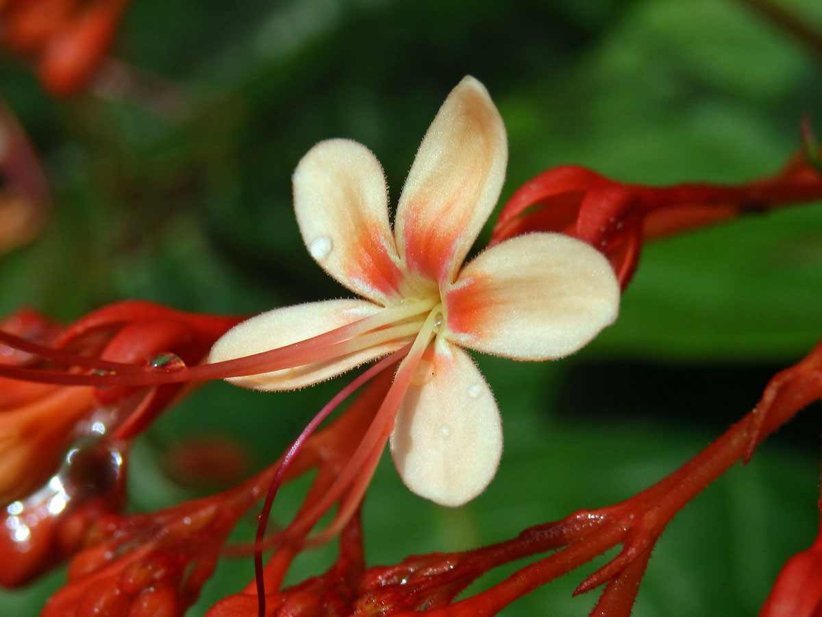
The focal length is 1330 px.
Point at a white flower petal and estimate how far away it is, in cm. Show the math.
Location: (452, 184)
Edges: (422, 275), (481, 85)
Size in the image = sqrt((481 - 422)^2 + (275 - 85)^2) = 199 px
Real size ≈ 1.0 cm
Depth = focal length * real size / size in the image = 1330 * 1.0 / 199 = 6.7 cm
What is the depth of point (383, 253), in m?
0.074
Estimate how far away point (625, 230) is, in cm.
7.6
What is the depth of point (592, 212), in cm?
7.5
